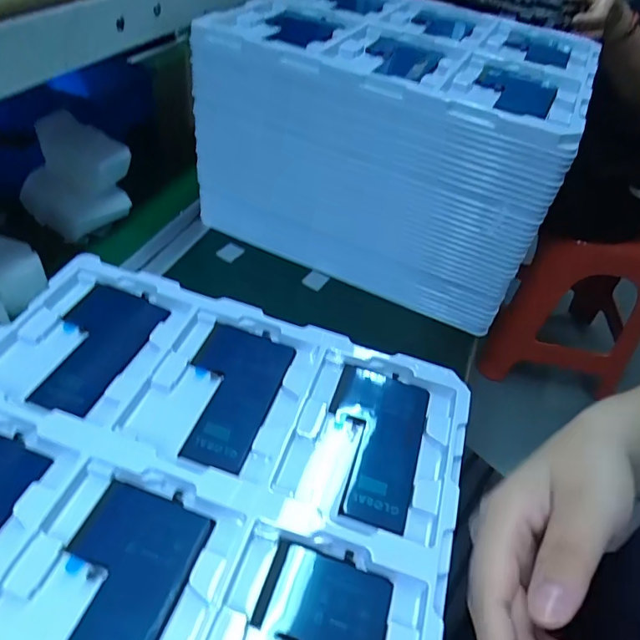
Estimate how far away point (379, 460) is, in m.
0.32
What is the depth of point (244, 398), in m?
0.34
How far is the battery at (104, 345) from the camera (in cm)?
35.1
